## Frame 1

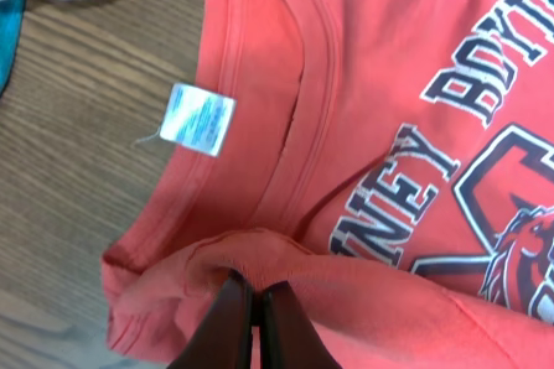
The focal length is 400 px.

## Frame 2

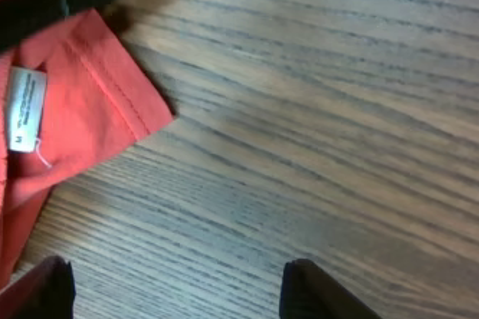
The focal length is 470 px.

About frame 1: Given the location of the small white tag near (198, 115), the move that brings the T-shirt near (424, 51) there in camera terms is 12.3 centimeters to the left, 3.5 centimeters down and 0.4 centimeters forward.
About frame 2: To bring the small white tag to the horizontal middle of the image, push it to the right.
